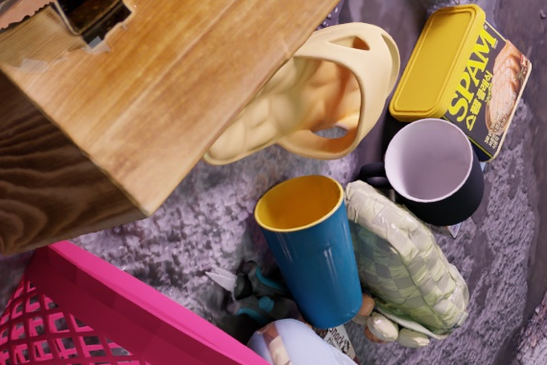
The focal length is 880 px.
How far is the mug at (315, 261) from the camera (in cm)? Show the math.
Edge pixels: (294, 177), (322, 329)
Actual size parallel to the image plane ~ 13.6 cm
Apparent size = sqrt((322 - 294)**2 + (329 - 177)**2) = 155 px
Distance = focal length * actual size / apparent size = 880 * 13.6 / 155 = 77.2 cm
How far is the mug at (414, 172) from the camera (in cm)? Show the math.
Edge pixels: (390, 140), (481, 201)
Actual size parallel to the image plane ~ 10.8 cm
Apparent size = sqrt((481 - 390)**2 + (201 - 140)**2) = 110 px
Distance = focal length * actual size / apparent size = 880 * 10.8 / 110 = 86.4 cm
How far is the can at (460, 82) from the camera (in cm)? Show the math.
Edge pixels: (470, 3), (412, 121)
Actual size parallel to the image plane ~ 13.8 cm
Apparent size = sqrt((470 - 412)**2 + (121 - 3)**2) = 131 px
Distance = focal length * actual size / apparent size = 880 * 13.8 / 131 = 92.7 cm
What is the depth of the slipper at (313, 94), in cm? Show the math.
Edge pixels: (350, 23), (226, 164)
Actual size parallel to the image plane ~ 15.7 cm
Apparent size = sqrt((350 - 226)**2 + (164 - 23)**2) = 188 px
Distance = focal length * actual size / apparent size = 880 * 15.7 / 188 = 73.5 cm
